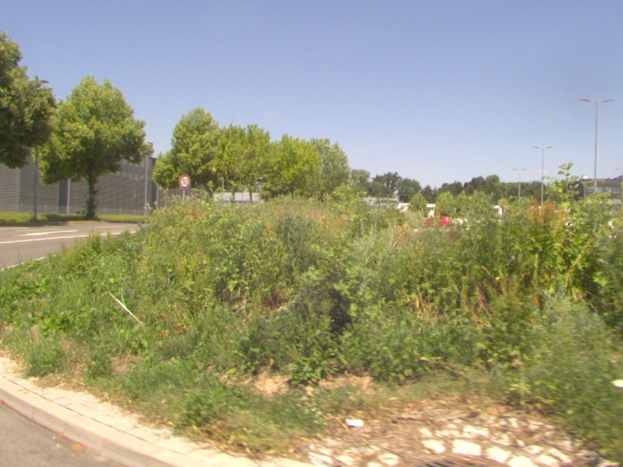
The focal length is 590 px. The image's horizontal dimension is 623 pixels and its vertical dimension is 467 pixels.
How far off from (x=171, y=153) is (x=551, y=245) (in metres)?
50.4

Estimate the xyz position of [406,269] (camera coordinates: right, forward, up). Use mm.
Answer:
(1229, 7542, -445)

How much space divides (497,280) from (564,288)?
784 millimetres

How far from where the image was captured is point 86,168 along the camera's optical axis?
40128 mm

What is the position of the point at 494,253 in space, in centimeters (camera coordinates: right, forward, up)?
(221, 704, -23)

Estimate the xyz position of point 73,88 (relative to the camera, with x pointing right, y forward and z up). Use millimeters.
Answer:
(-15855, 39178, 9329)

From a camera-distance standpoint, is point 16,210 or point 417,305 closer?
point 417,305

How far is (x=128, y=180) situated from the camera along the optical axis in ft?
215

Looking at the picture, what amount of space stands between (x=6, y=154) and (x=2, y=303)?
88.7ft

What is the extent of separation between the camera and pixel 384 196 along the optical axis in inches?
2594

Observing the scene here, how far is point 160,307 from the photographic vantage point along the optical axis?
24.7 feet

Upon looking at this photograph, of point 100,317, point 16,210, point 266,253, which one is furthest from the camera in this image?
point 16,210

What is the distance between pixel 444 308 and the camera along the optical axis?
7464mm

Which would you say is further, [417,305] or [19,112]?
[19,112]

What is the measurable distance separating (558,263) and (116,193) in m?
60.3

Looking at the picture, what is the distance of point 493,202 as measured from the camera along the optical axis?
7.08 metres

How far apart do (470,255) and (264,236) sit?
11.0 feet

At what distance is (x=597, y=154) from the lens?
1793 inches

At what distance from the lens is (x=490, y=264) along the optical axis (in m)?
7.04

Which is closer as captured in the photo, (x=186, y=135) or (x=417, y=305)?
(x=417, y=305)

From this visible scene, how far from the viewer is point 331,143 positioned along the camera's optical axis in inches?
3065

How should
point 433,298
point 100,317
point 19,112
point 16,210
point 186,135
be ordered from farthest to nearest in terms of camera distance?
point 186,135 → point 16,210 → point 19,112 → point 433,298 → point 100,317

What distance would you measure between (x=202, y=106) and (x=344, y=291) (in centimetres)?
5269
